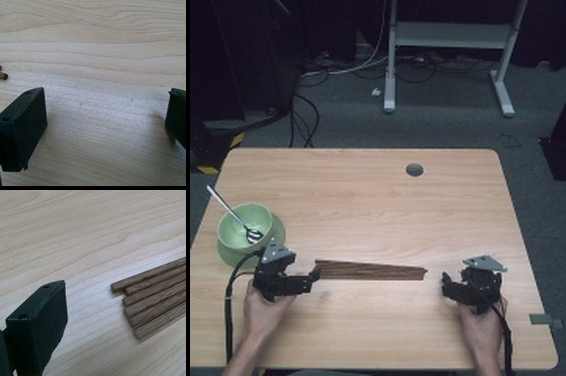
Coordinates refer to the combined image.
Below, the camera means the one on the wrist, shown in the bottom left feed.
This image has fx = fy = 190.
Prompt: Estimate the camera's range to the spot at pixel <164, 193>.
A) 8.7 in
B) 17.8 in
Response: A) 8.7 in

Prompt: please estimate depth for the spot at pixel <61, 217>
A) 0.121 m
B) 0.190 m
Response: B) 0.190 m

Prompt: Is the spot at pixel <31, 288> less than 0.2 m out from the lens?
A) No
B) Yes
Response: B) Yes

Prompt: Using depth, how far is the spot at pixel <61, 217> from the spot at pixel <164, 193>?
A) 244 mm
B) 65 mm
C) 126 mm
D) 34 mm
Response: C) 126 mm

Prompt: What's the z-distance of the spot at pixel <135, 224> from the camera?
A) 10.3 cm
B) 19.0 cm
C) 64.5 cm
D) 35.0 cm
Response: B) 19.0 cm

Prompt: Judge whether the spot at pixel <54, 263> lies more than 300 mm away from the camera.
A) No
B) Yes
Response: A) No

